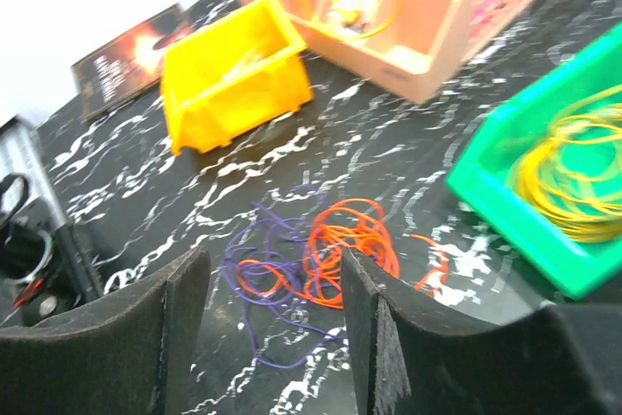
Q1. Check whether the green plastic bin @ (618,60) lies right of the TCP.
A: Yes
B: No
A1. A

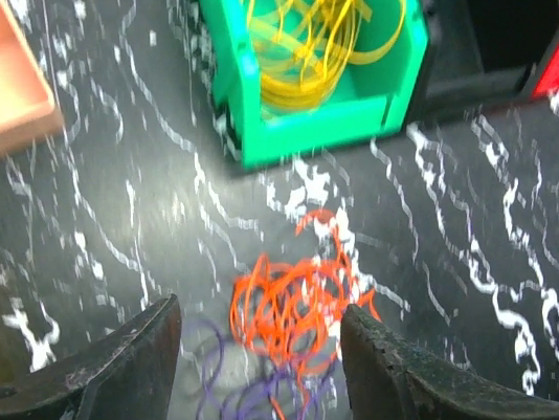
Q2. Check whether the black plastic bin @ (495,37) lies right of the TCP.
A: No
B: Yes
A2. B

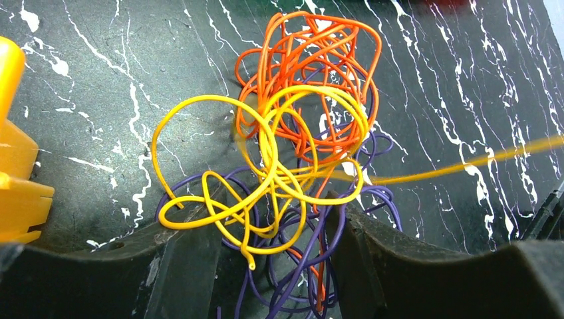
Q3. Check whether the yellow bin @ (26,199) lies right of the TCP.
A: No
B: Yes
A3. A

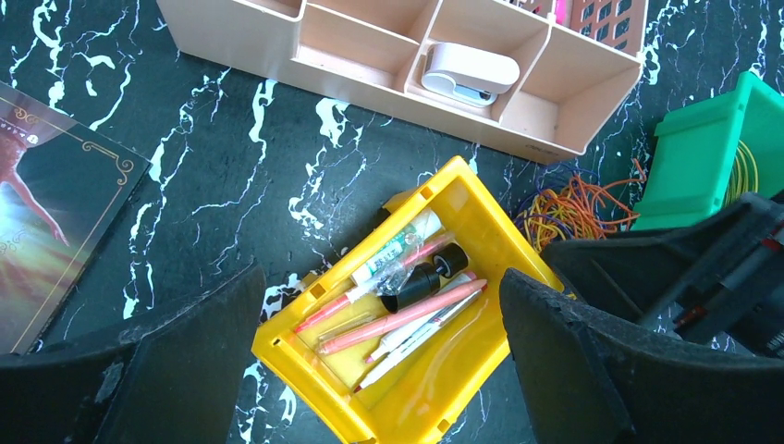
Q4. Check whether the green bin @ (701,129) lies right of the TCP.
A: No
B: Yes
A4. B

